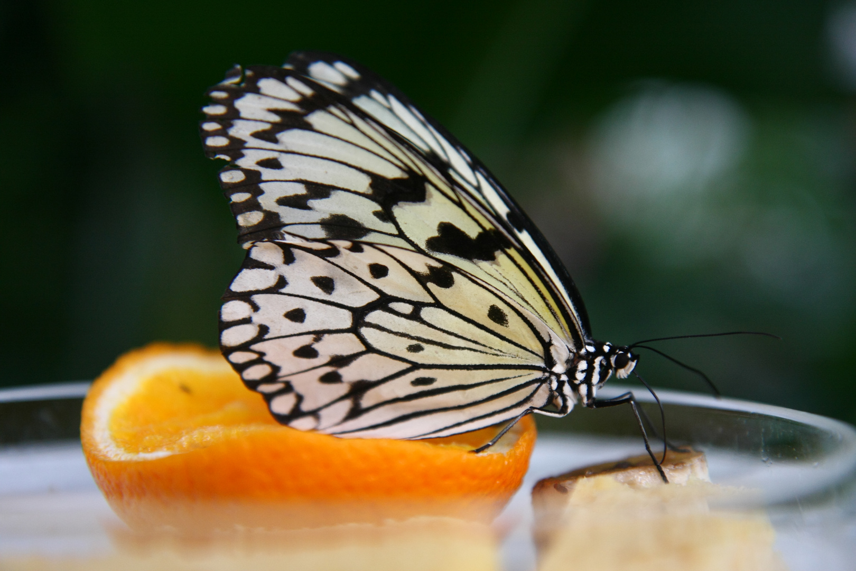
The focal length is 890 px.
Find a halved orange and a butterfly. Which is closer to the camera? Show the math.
Halved orange: at (262, 463), depth ≈ 11.8 cm
Butterfly: at (385, 267), depth ≈ 15.6 cm
Depths: 11.8 < 15.6
Answer: halved orange
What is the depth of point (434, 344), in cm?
15.4
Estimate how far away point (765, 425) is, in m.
0.135
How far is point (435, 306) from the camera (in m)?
0.156
